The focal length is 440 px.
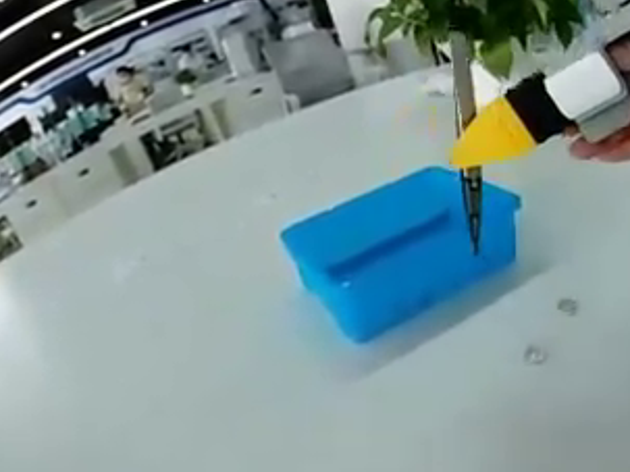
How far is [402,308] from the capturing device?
0.994ft

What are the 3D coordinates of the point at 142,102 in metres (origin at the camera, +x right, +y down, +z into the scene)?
(-1.911, -1.561, 4.546)

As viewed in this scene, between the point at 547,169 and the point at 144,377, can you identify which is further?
the point at 547,169

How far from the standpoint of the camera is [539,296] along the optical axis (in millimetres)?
289

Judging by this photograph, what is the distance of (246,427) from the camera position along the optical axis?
0.866 ft

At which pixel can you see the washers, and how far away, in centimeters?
[535, 358], 24.2 centimeters

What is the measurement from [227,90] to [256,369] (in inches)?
98.10

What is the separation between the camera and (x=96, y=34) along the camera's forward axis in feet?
14.317

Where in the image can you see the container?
(391, 256)

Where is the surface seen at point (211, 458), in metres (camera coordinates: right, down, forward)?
(-0.066, 0.140, 0.247)

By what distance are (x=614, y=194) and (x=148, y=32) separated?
5.365 m

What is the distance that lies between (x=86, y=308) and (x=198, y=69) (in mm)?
4974

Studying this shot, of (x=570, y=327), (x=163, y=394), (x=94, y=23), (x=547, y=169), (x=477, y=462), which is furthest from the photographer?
(x=94, y=23)

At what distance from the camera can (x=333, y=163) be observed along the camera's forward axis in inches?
26.63

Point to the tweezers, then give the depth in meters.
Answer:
(466, 186), 0.223 meters

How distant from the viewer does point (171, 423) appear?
0.285 m

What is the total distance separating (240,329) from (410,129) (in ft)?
1.625

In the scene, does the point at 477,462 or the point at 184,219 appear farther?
the point at 184,219

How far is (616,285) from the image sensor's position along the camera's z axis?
27.0 centimetres

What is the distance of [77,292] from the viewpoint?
1.842 feet
